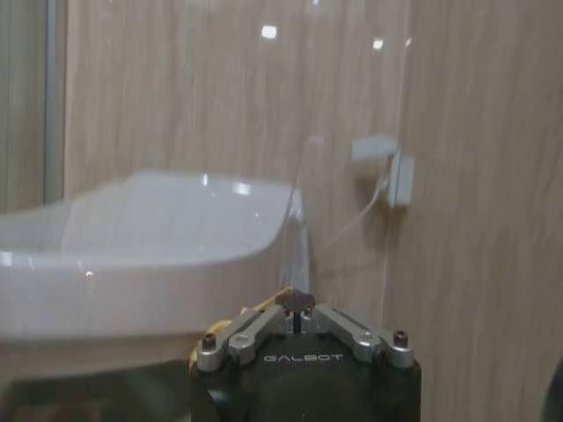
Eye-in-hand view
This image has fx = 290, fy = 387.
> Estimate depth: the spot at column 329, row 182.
Approximately 84.3 cm.
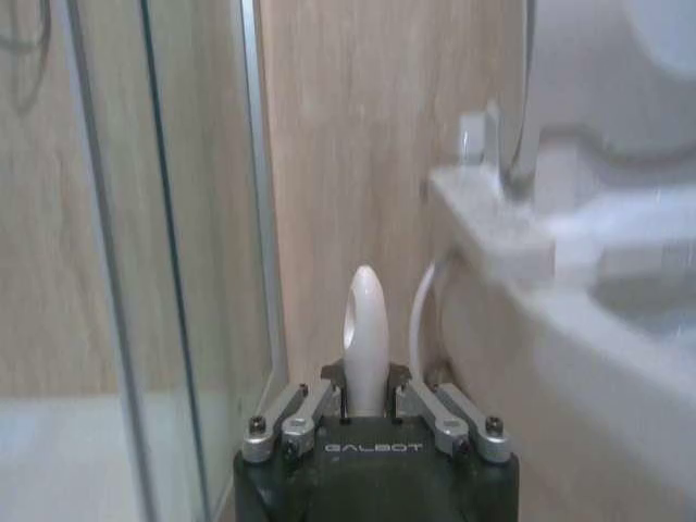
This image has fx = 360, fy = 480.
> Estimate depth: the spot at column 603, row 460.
Approximately 32.2 cm.
